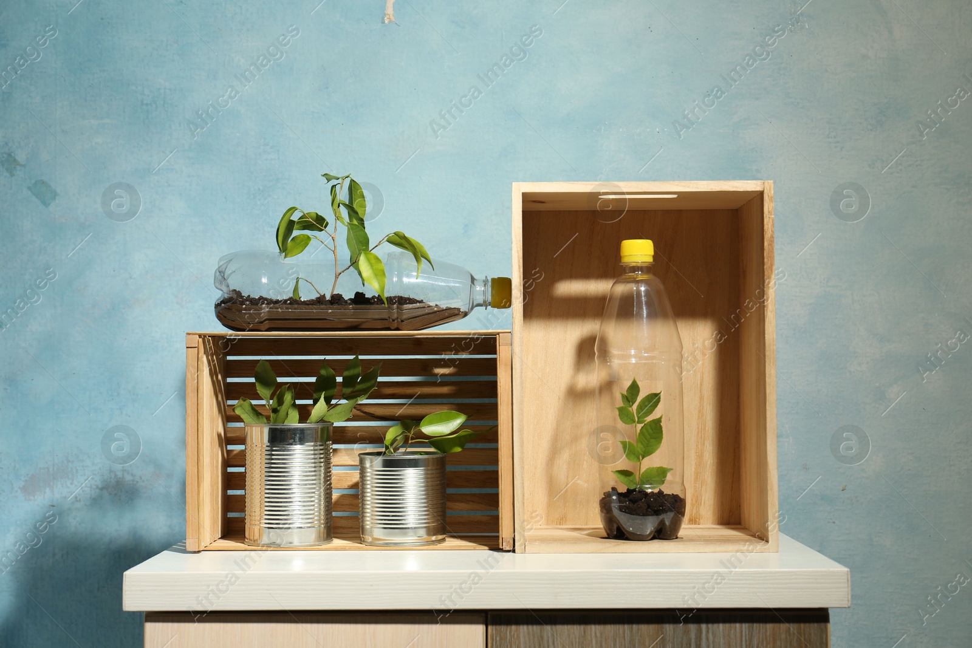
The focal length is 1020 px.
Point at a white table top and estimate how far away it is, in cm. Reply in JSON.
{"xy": [483, 578], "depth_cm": 82.8}
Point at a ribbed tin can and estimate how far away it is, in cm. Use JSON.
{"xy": [288, 485], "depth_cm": 91.5}
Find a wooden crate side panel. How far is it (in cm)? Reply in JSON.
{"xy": [519, 375], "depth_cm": 89.1}
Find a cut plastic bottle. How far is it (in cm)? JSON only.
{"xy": [639, 402], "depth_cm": 92.5}
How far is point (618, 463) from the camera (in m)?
0.932
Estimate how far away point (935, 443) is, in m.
1.144
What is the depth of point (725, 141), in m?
1.174
